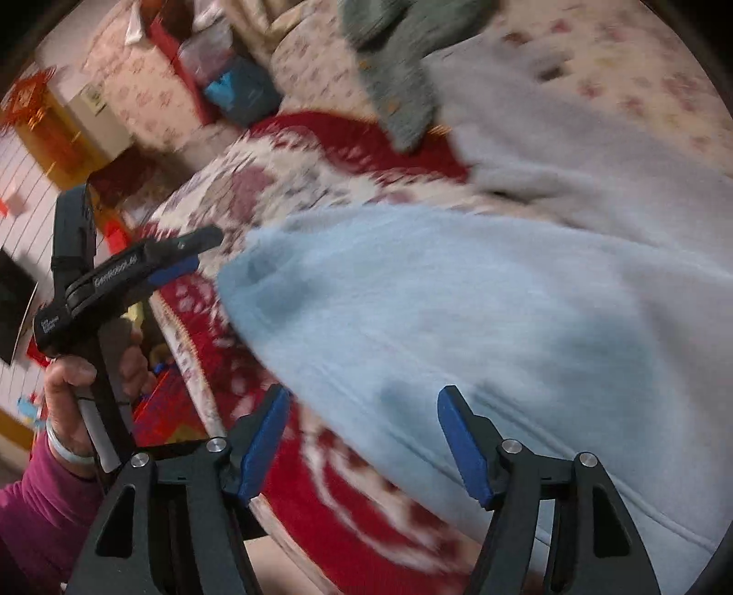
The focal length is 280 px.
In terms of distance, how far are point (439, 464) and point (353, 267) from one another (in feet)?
0.552

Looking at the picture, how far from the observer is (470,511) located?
107 millimetres

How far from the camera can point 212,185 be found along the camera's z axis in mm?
452

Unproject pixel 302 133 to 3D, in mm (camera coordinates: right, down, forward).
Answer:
(-120, -365, 471)

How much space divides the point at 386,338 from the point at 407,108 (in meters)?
0.382

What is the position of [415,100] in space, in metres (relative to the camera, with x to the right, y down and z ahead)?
(0.082, -0.331, 0.335)

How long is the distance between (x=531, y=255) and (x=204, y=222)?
1.569 feet

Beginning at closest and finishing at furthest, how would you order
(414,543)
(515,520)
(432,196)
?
(515,520), (414,543), (432,196)

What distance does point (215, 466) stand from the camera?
2.53 inches

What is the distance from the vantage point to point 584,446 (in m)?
0.100

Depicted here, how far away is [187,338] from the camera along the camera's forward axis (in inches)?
14.04

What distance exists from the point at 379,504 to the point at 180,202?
0.626 meters

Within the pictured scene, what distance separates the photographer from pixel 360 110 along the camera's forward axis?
435 millimetres

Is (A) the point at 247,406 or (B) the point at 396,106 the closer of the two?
(A) the point at 247,406

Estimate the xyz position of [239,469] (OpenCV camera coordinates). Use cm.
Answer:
(-3.5, 4.5, 6.7)

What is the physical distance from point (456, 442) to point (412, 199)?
29.4 centimetres

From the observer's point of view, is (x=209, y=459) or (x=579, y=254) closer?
(x=209, y=459)

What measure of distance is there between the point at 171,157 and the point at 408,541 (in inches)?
66.68

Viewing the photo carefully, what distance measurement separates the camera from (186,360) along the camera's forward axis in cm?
35.3

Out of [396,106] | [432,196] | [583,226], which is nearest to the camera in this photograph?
[583,226]

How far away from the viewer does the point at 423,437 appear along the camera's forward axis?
0.143 metres

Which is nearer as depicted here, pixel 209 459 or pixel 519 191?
pixel 209 459

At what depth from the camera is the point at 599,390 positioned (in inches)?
4.43
